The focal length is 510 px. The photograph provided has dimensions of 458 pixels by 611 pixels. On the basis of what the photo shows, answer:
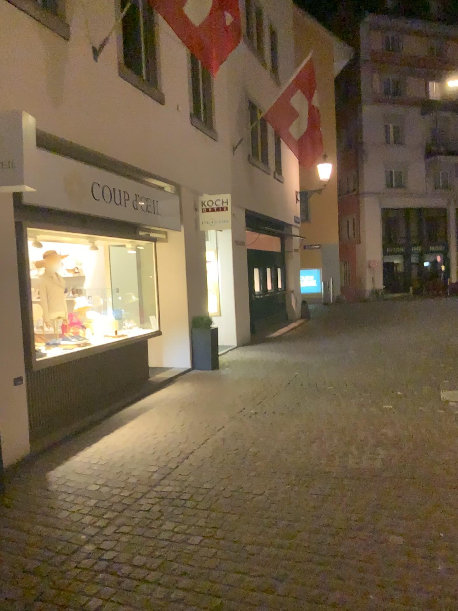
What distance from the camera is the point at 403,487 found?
3566mm

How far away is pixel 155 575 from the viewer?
9.20ft

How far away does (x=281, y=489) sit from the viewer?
3699 millimetres

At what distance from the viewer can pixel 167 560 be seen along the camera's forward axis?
2926 millimetres

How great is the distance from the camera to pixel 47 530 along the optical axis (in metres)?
3.39

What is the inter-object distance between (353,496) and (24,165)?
3.50 m

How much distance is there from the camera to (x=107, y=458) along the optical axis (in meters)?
4.53

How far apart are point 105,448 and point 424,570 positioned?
3.06 metres

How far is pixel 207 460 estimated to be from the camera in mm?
4375

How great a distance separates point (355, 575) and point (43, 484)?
2.57 m

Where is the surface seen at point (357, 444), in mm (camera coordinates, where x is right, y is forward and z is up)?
(1142, 4457, -1276)

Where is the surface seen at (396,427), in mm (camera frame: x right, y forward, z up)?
(1586, 4781, -1212)

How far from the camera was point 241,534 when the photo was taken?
312 cm

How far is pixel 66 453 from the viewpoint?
464 centimetres

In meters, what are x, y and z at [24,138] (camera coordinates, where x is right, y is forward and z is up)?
(-1.61, 3.99, 1.26)
